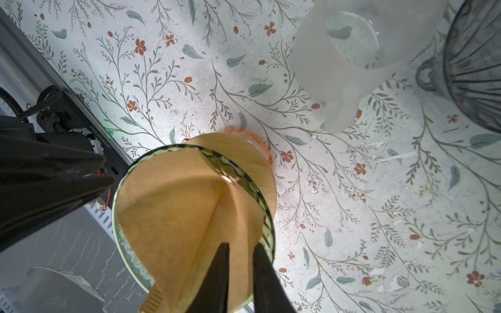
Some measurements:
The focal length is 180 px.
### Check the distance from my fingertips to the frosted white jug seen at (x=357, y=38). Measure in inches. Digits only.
9.3

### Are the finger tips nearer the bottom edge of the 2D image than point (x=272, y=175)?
yes

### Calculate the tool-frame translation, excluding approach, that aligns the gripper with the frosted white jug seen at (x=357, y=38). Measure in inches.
right: 5.2, up: 4.2

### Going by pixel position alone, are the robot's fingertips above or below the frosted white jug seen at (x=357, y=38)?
below

